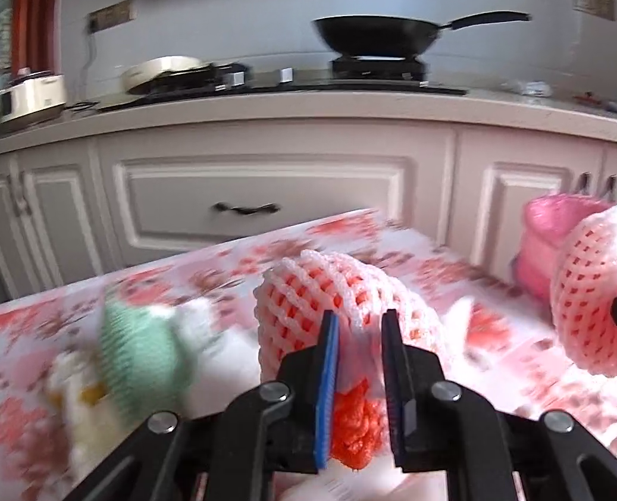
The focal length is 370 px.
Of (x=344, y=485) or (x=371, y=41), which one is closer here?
(x=344, y=485)

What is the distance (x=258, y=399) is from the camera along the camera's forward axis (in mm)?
74

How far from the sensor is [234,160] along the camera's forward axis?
65.3cm

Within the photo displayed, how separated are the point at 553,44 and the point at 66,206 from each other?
1499 mm

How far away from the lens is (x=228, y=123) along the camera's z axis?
0.611 m

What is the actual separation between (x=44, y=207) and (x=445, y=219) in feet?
3.286

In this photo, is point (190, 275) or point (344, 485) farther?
point (190, 275)

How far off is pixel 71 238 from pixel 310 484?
36.86 inches

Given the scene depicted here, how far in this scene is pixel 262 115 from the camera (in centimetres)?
57.1

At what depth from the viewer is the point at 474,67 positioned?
3.104 ft

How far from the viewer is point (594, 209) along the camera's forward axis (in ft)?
1.446

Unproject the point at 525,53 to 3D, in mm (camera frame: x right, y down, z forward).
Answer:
(661, -619, 880)

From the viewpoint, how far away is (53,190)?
783mm

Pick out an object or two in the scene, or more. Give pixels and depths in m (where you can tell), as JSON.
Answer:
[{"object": "rice cooker", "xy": [33, 100]}, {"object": "floral table", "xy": [6, 376]}, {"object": "green foam net", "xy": [143, 359]}, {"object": "pink foam fruit net", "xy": [327, 299]}, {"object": "kitchen counter", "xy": [303, 109], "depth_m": 0.553}, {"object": "black wok", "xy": [381, 34], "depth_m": 0.653}]

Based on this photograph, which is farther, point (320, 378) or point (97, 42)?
point (97, 42)

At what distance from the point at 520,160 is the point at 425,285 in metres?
0.320

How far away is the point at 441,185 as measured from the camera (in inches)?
23.30

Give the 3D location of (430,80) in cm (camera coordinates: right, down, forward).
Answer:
(36.4, -52.4, 99.7)
